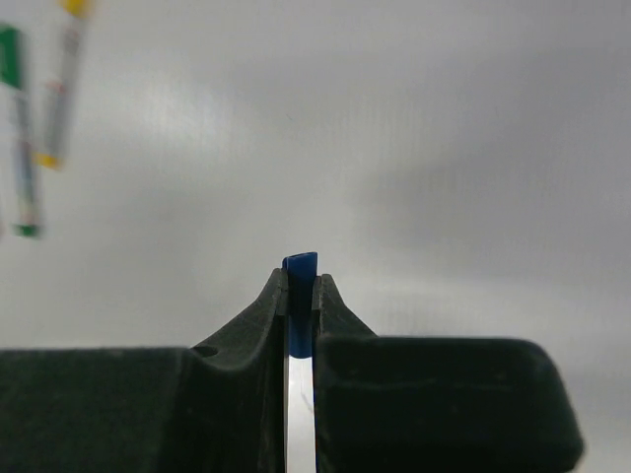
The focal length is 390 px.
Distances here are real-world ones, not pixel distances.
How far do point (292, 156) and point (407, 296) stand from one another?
107 mm

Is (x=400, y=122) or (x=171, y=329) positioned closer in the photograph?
(x=400, y=122)

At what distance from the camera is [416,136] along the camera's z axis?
0.723ft

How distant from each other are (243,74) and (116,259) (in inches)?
5.70

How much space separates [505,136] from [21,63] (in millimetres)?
315

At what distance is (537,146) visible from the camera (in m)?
0.210

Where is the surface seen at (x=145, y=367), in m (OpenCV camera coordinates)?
(-0.017, 0.013, 0.037)

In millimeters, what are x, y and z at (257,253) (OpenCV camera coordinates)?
(-40, 12, 238)

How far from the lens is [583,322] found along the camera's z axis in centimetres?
20.9

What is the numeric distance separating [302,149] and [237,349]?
0.559 feet

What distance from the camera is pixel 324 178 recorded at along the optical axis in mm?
230

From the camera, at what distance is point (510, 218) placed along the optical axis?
214 millimetres

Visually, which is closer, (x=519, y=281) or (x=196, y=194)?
(x=519, y=281)

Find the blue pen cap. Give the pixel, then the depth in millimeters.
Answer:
(301, 264), 146 millimeters

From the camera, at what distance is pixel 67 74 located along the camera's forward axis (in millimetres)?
255

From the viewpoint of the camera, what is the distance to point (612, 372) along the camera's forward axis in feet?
0.681

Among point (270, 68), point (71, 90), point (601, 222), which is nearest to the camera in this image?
point (601, 222)

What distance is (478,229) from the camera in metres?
0.216
